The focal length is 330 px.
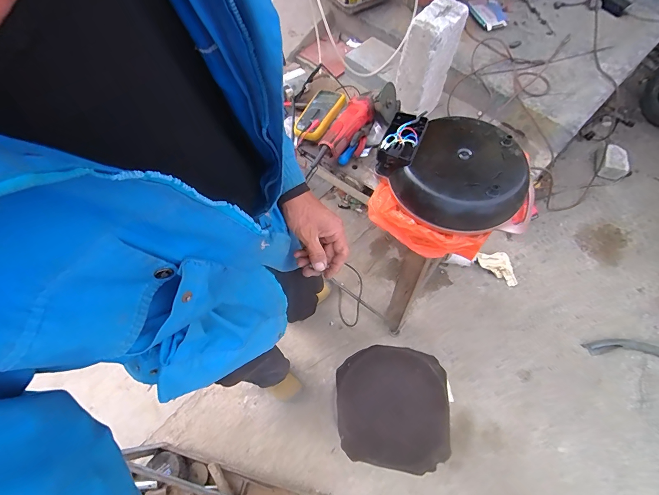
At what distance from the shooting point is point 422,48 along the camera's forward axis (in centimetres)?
126.5

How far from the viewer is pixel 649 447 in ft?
4.228

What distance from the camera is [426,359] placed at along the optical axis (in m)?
0.947

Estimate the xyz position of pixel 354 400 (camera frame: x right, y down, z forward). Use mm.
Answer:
(65, 410, 871)

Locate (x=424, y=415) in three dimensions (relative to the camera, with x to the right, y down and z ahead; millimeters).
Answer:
(250, 444, 862)

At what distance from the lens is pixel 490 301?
149.7 centimetres

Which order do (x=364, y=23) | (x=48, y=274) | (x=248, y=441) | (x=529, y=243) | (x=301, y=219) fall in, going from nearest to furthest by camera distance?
1. (x=48, y=274)
2. (x=301, y=219)
3. (x=248, y=441)
4. (x=529, y=243)
5. (x=364, y=23)

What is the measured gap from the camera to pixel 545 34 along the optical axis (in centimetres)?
185.6

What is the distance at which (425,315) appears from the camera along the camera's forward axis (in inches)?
57.39

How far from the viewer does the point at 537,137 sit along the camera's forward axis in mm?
1540

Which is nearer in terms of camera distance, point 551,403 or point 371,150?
point 371,150

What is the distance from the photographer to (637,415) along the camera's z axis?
1338 mm

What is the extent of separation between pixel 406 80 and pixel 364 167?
751 millimetres

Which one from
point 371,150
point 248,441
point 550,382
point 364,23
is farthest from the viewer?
point 364,23

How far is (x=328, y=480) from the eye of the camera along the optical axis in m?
1.122

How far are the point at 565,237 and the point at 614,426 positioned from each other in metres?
0.831

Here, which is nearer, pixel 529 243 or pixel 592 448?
pixel 592 448

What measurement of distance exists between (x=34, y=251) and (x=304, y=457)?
1236 mm

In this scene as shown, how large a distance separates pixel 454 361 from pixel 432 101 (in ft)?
3.659

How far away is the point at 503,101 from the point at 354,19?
0.955 meters

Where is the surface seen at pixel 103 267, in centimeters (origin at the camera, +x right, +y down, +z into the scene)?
(-15.3, 1.4, 22.0)

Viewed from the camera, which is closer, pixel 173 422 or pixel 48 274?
pixel 48 274

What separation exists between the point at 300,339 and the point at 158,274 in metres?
1.205
